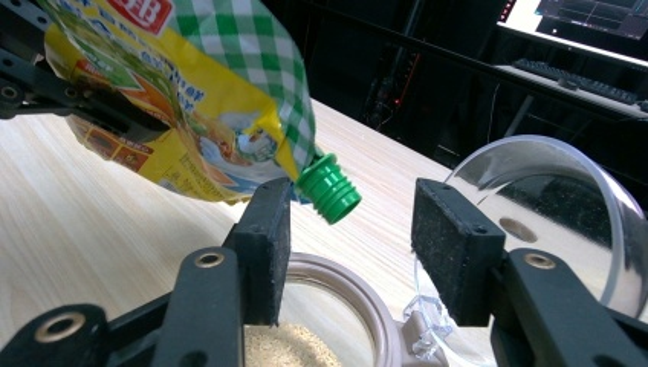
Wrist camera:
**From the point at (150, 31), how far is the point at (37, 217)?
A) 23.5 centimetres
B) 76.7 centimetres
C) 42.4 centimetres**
A)

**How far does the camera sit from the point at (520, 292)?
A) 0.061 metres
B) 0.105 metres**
A)

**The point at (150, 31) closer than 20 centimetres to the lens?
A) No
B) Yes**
B)

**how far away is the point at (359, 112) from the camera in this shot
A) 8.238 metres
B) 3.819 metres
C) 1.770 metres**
C)

